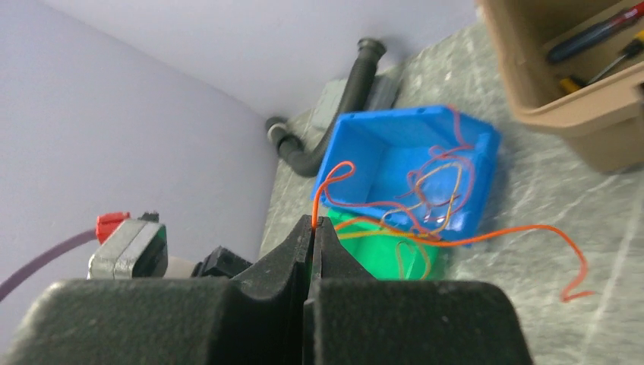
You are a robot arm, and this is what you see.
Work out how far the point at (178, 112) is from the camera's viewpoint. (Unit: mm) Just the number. 794
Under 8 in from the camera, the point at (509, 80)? No.
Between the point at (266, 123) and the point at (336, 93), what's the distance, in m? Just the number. 0.303
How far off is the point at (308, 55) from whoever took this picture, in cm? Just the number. 69.8
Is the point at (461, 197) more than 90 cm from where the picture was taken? No.
